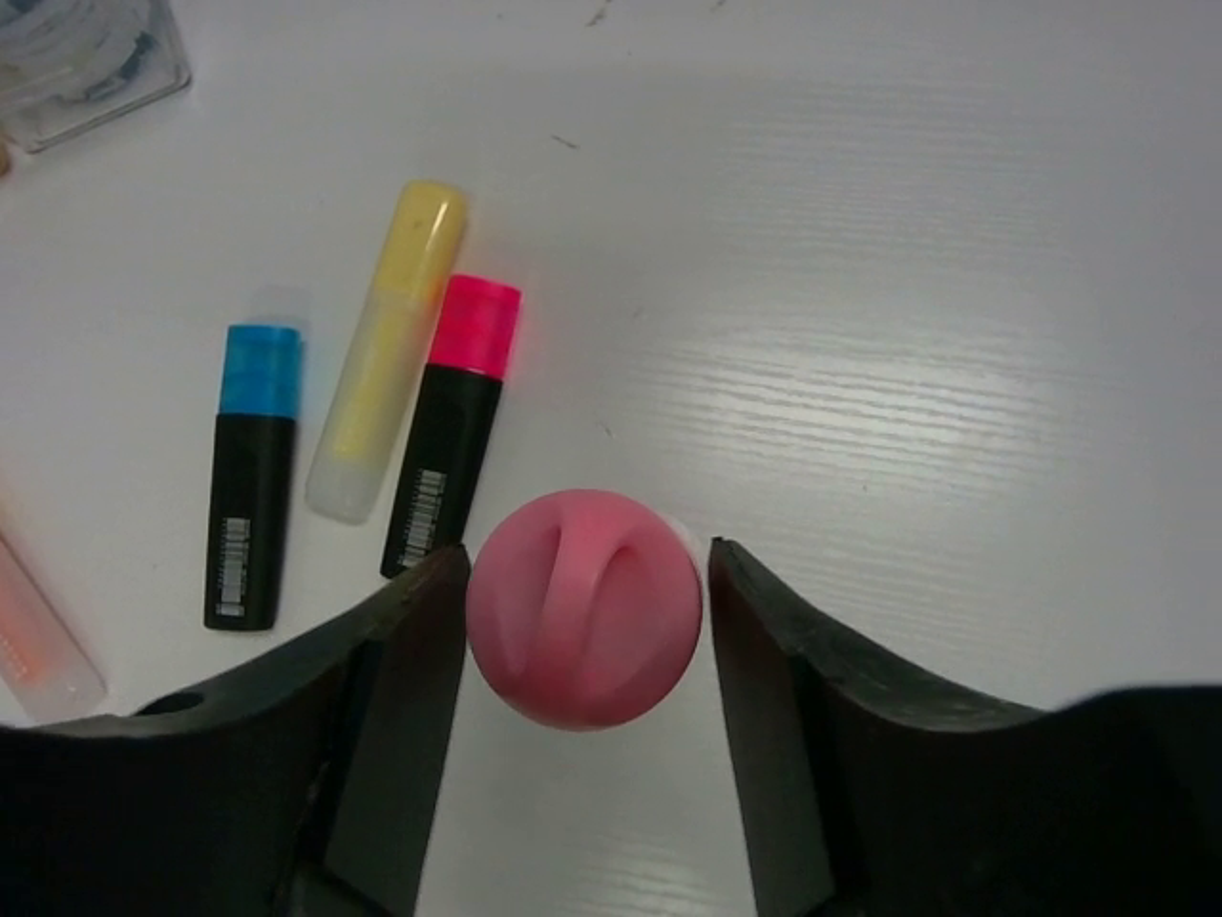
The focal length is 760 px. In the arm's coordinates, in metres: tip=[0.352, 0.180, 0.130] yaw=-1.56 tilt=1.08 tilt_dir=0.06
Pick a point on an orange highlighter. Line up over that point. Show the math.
Orange highlighter: at (48, 673)
Going straight down, the gripper lands at: (588, 561)
Error right in the picture ≈ -0.199 m
Error up in the picture ≈ -0.027 m
Picture right, in the arm's axes = (cos(yaw), sin(yaw)) = (cos(-1.56), sin(-1.56)) = (0.011, -1.000)
Picture up, in the arm's axes = (-sin(yaw), cos(yaw)) = (1.000, 0.011)
Move = error right · picture right + error up · picture up = -0.199 · (0.011, -1.000) + (-0.027) · (1.000, 0.011) = (-0.029, 0.199) m
Target = tip + move = (0.352, 0.180) + (-0.029, 0.199) = (0.323, 0.379) m
Distance to move = √((-0.029)² + 0.199²) = 0.201 m
Lined up already (within 0.02 m)? 0.201 ≥ 0.02, so no
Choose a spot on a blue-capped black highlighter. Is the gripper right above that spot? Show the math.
Blue-capped black highlighter: at (260, 381)
Going straight down, the gripper lands at: (588, 561)
Error right in the picture ≈ -0.125 m
Error up in the picture ≈ 0.070 m
Picture right, in the arm's axes = (cos(yaw), sin(yaw)) = (cos(-1.56), sin(-1.56)) = (0.011, -1.000)
Picture up, in the arm's axes = (-sin(yaw), cos(yaw)) = (1.000, 0.011)
Move = error right · picture right + error up · picture up = -0.125 · (0.011, -1.000) + 0.070 · (1.000, 0.011) = (0.069, 0.126) m
Target = tip + move = (0.352, 0.180) + (0.069, 0.126) = (0.421, 0.306) m
Distance to move = √(0.069² + 0.126²) = 0.144 m
Lined up (within 0.02 m)? 0.144 ≥ 0.02, so no
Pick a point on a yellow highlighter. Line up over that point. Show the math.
Yellow highlighter: at (384, 362)
Going straight down, the gripper lands at: (588, 561)
Error right in the picture ≈ -0.082 m
Error up in the picture ≈ 0.075 m
Picture right, in the arm's axes = (cos(yaw), sin(yaw)) = (cos(-1.56), sin(-1.56)) = (0.011, -1.000)
Picture up, in the arm's axes = (-sin(yaw), cos(yaw)) = (1.000, 0.011)
Move = error right · picture right + error up · picture up = -0.082 · (0.011, -1.000) + 0.075 · (1.000, 0.011) = (0.074, 0.083) m
Target = tip + move = (0.352, 0.180) + (0.074, 0.083) = (0.426, 0.263) m
Distance to move = √(0.074² + 0.083²) = 0.111 m
Lined up already (within 0.02 m)? 0.111 ≥ 0.02, so no
